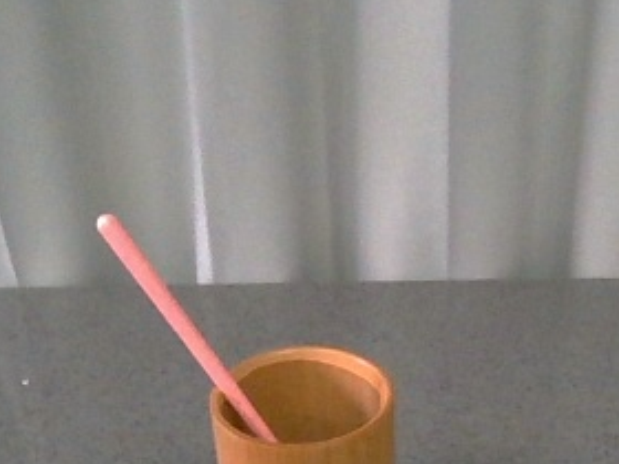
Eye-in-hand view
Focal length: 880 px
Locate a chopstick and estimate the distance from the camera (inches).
180,321, 14.2 inches
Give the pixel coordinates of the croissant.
I don't see the croissant anywhere in the frame.
